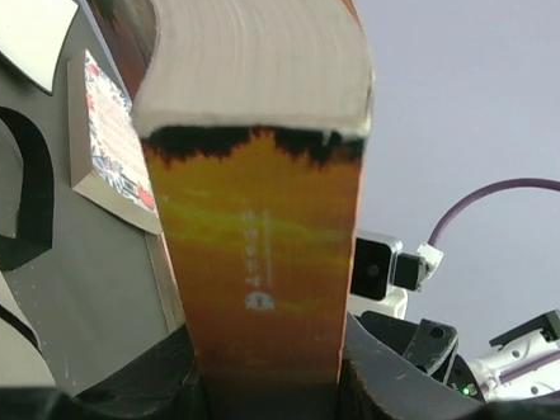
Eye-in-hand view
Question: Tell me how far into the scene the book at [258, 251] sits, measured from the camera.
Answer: 0.068 m

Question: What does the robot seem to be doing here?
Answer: It seems to be holding up a thick book with its gripper.

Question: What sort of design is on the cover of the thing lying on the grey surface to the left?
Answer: It has a floral design in red and blue on a pale background.

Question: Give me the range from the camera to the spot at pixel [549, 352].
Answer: 0.468 m

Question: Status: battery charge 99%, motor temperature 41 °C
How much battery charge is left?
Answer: The battery charge is at 99%.

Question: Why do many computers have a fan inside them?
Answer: A fan moves air over the hot parts to keep them from overheating.

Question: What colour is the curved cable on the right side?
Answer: Dull purple

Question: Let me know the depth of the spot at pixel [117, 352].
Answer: 0.444 m

